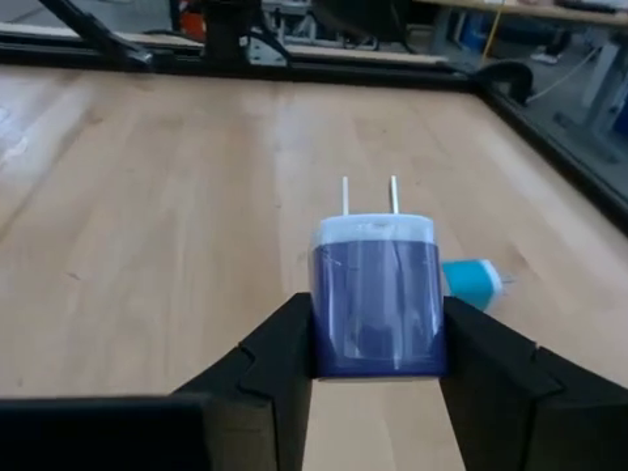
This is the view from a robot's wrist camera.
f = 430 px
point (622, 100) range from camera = 2.746m
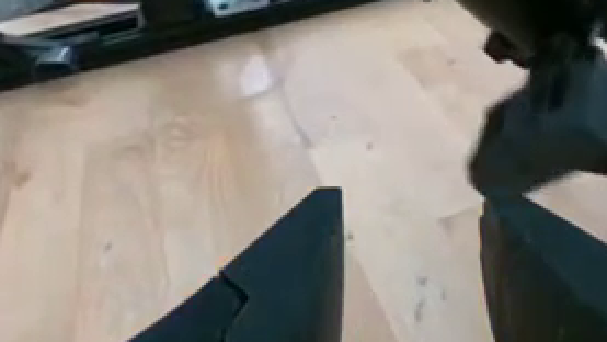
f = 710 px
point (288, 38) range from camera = 0.598m
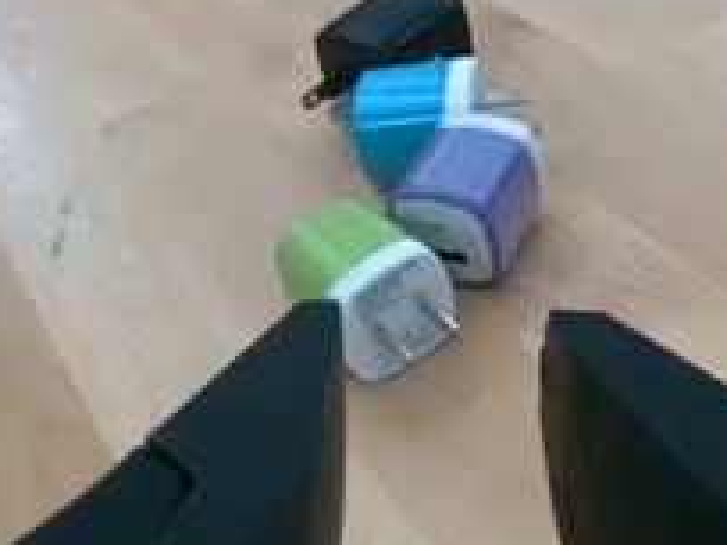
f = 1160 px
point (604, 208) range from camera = 0.310m
